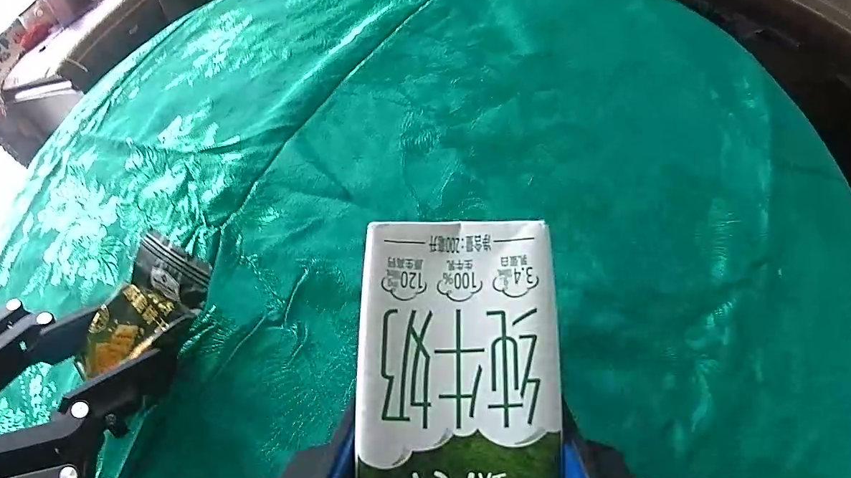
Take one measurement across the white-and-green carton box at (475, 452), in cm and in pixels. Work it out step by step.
Physical span ~ 4.6 cm
Edge pixels: (355, 452), (560, 452)
Span in pixels = 560 - 355 = 205 px
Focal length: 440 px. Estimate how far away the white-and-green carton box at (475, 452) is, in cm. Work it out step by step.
Distance = focal length * physical span / span in pixels = 440 * 4.6 / 205 = 9.9 cm
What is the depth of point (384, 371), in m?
0.10
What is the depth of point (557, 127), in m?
0.21
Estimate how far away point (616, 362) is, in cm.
15.9
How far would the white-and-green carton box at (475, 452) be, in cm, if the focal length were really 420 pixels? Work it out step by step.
Distance = focal length * physical span / span in pixels = 420 * 4.6 / 205 = 9.4 cm
